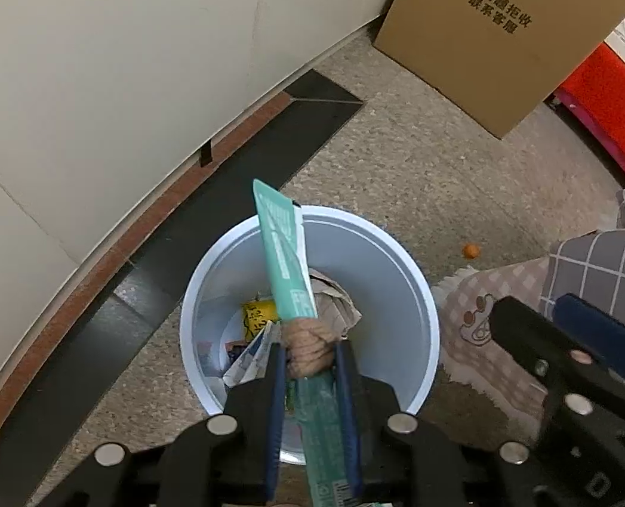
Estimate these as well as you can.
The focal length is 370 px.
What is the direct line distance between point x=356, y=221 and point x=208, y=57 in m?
roughly 0.287 m

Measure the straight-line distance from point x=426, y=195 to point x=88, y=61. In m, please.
roughly 0.651 m

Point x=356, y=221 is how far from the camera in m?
roughly 0.363 m

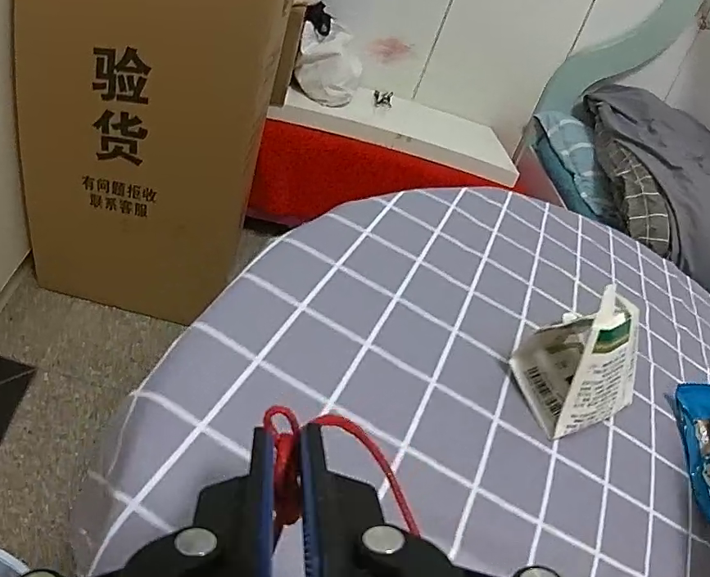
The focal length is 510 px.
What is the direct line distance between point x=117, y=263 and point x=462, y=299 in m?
roughly 0.887 m

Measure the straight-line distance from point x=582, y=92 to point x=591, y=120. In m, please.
roughly 0.111 m

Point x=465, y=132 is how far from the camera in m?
roughly 1.379 m

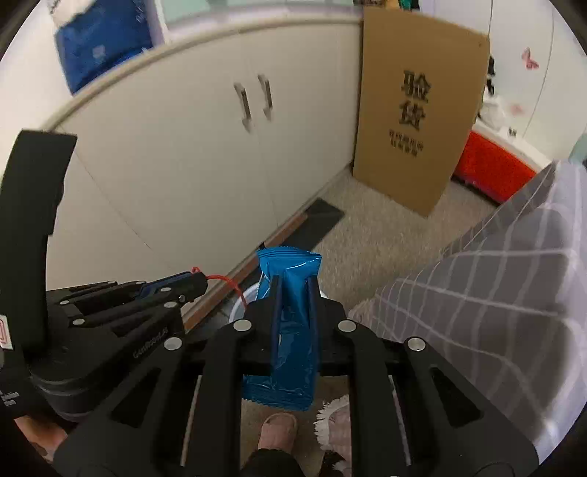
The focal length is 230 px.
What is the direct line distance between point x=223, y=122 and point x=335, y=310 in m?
roughly 0.473 m

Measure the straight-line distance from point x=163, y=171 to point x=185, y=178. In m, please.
roughly 0.060 m

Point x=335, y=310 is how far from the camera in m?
roughly 0.089 m

